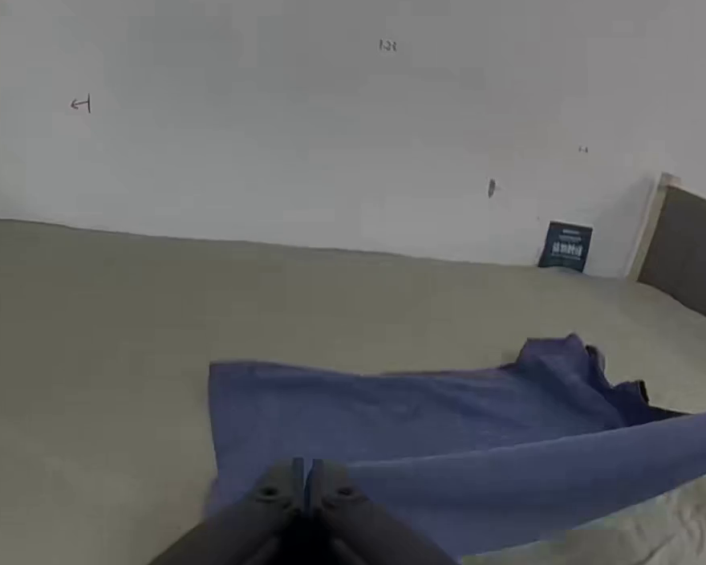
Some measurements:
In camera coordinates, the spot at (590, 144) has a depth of 1.13 m.
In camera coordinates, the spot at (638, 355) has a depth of 0.75 m.
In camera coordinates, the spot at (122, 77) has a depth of 0.79 m.
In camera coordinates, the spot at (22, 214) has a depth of 0.85 m.
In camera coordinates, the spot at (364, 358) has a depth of 0.61 m.
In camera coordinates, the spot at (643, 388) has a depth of 0.56 m.
